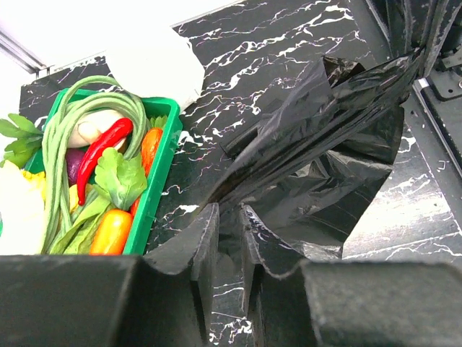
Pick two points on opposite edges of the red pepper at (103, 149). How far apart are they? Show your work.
Real span ≈ 13.7 cm
Edge pixels: (77, 189), (124, 118)
Span in the image = √((124 − 77)² + (189 − 118)²) = 85 px
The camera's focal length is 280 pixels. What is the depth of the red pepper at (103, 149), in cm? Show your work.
Depth = focal length × real span / span in the image = 280 × 13.7 / 85 = 45.1 cm
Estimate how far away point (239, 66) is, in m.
0.517
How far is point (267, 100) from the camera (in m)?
0.483
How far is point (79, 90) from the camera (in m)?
0.497
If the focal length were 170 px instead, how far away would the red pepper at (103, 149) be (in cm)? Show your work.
Depth = focal length × real span / span in the image = 170 × 13.7 / 85 = 27.4 cm
